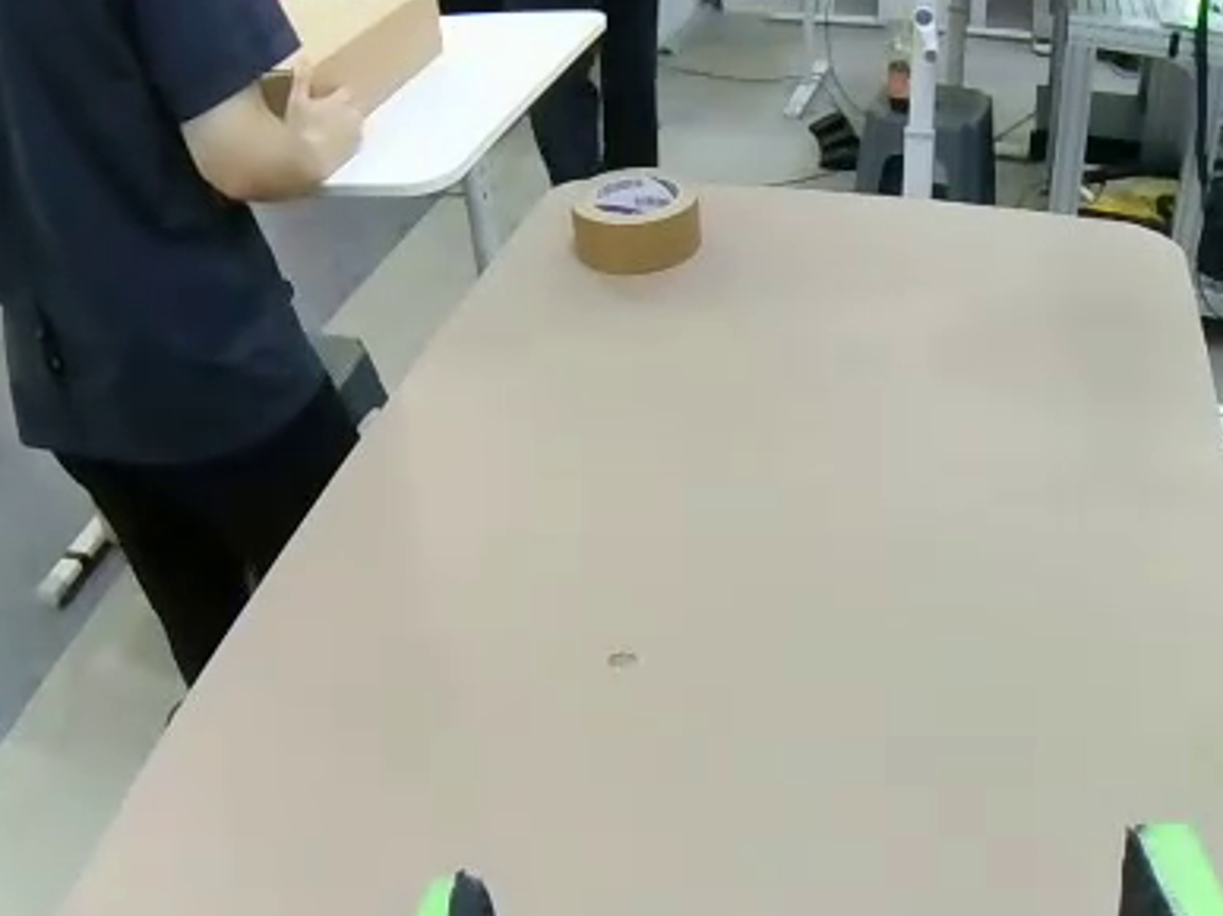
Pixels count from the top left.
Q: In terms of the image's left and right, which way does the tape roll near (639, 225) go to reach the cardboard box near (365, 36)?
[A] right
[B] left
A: B
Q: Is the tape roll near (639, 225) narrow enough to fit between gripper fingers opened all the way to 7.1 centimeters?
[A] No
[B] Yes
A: A
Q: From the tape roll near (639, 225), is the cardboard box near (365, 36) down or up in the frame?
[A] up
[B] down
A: A
